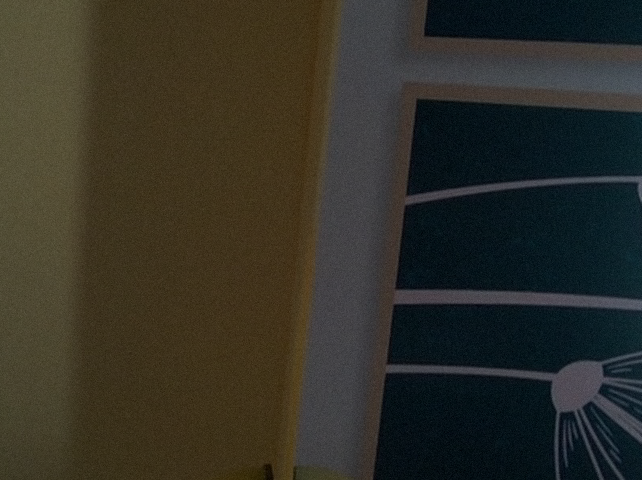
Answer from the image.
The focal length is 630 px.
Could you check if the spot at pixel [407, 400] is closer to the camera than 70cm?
yep
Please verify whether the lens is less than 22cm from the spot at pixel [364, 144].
nope
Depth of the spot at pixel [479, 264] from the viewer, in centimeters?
46.6cm, roughly.
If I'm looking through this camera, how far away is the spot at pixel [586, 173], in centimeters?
The depth is 45.3cm.
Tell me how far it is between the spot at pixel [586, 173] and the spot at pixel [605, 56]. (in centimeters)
Roughly 7.8cm.
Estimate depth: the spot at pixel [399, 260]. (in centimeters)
It's 47.1cm away.
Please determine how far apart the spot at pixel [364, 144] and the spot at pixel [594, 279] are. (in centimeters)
Straight line: 18.7cm.
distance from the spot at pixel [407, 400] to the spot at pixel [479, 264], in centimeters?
I'd say 11.5cm.
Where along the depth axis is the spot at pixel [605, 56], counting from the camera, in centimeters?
I'd say 44.7cm.
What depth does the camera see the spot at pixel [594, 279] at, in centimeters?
Looks like 45.7cm.
